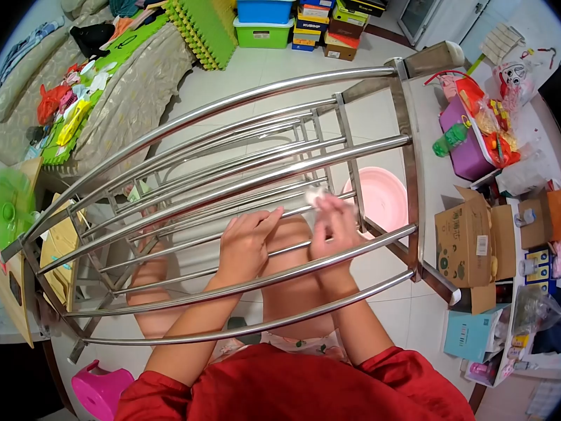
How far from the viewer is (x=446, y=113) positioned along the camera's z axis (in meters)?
1.10

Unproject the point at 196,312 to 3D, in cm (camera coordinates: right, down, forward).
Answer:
(-11.9, 14.1, 26.0)

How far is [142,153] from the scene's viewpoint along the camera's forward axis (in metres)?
0.80

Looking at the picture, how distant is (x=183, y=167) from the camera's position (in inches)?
39.35

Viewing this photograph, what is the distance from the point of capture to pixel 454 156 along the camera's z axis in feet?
3.35

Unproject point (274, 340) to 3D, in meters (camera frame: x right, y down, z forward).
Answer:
(-0.015, 0.261, 0.377)

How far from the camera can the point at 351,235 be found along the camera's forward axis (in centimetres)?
29.4

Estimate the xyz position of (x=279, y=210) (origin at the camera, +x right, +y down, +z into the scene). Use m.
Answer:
(-0.002, 0.001, 0.336)

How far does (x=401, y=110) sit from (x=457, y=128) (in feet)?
3.91

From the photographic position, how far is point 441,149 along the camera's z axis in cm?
106.3

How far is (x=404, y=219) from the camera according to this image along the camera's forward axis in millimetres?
853

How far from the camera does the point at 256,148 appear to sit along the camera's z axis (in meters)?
0.97

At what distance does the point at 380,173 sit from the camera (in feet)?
2.91
